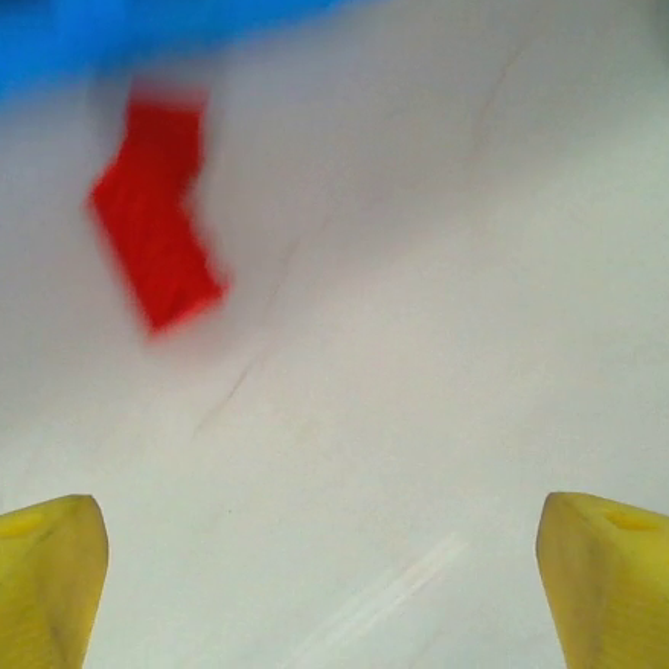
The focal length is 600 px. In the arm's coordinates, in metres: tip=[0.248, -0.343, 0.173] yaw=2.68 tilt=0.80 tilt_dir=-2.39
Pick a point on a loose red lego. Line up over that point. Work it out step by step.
Loose red lego: pixel (157, 220)
Spot straight below the gripper: (185, 499)
Offset right in the picture ≈ -0.019 m
Offset up in the picture ≈ 0.103 m
Picture right, in the arm's axes = (cos(yaw), sin(yaw)) = (cos(2.68), sin(2.68)) = (-0.895, 0.445)
Picture up, in the arm's axes = (-sin(yaw), cos(yaw)) = (-0.445, -0.895)
Move = offset right * picture right + offset up * picture up = -0.019 * (-0.895, 0.445) + 0.103 * (-0.445, -0.895) = (-0.029, -0.101) m
Goal = tip + move = (0.248, -0.343) + (-0.029, -0.101) = (0.219, -0.444) m
Length of the move = sqrt((-0.029)^2 + (-0.101)^2) = 0.105 m
Lined up before moving (within 0.02 m)? 0.105 >= 0.02, so no
